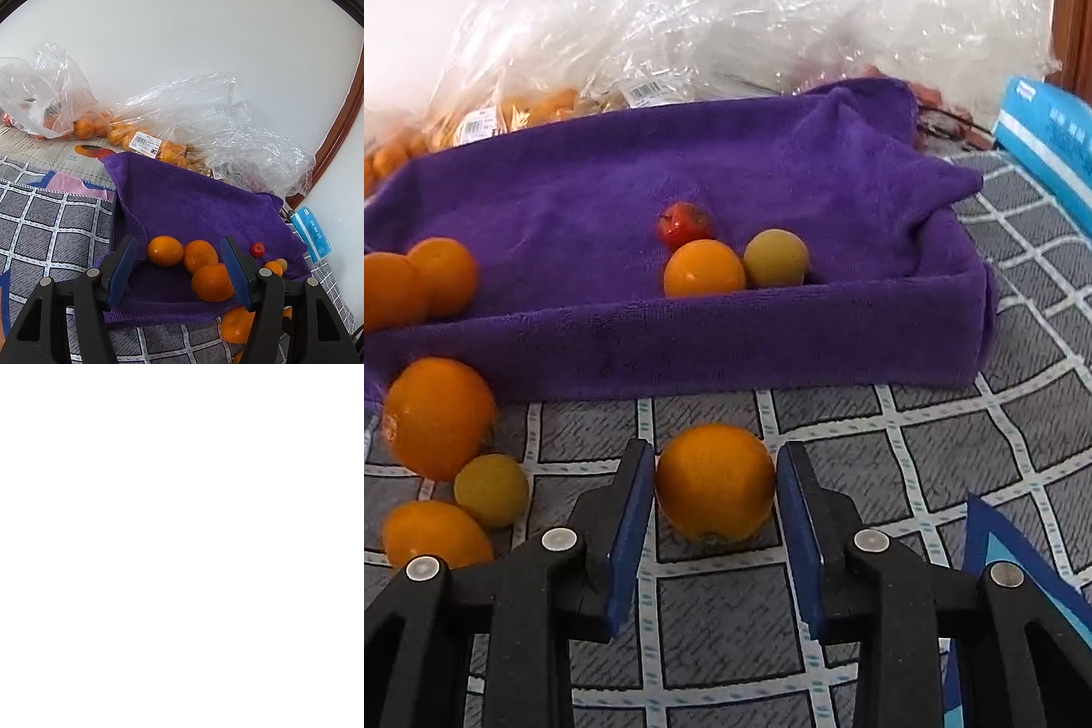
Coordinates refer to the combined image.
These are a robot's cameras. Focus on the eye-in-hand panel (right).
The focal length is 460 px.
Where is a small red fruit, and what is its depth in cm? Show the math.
Pixel: (682, 223)
Endpoints: (657, 234), (707, 216)
Apparent span = √((707 - 657)² + (234 - 216)²) = 53 px
Actual span ≈ 2.4 cm
Distance from the camera = focal length · actual span / apparent span = 460 · 2.4 / 53 = 20.8 cm
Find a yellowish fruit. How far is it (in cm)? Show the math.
Pixel: (777, 257)
Endpoints: (742, 259), (809, 259)
Apparent span = 809 - 742 = 67 px
Actual span ≈ 2.6 cm
Distance from the camera = focal length · actual span / apparent span = 460 · 2.6 / 67 = 17.9 cm
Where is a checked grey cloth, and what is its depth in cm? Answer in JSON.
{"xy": [1080, 426], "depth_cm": 12.4}
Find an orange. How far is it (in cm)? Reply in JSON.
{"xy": [715, 482], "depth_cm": 10.5}
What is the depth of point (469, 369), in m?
0.142
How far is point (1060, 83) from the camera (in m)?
0.375
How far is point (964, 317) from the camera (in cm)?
14.3
